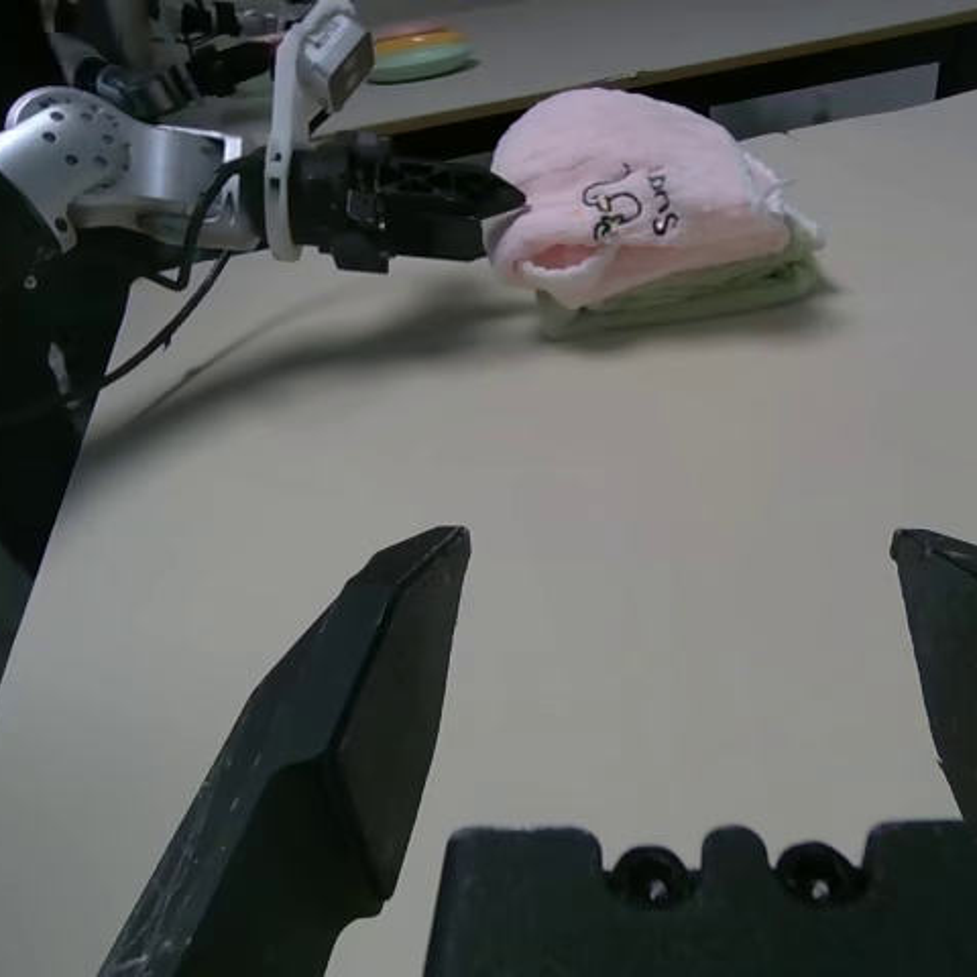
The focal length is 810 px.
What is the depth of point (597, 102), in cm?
47.5
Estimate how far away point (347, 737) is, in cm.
8.0
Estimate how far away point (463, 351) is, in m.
0.474
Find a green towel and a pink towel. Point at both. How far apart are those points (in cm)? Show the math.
Green towel: pixel (774, 279), depth ≈ 48.7 cm
Pink towel: pixel (642, 192), depth ≈ 42.8 cm
Offset in the image plane ≈ 9.0 cm
Depth offset = 48.7 - 42.8 = 5.9 cm
Total distance = √(offset in the image plane² + depth offset²) = √(9.0² + 5.9²) = 10.8 cm
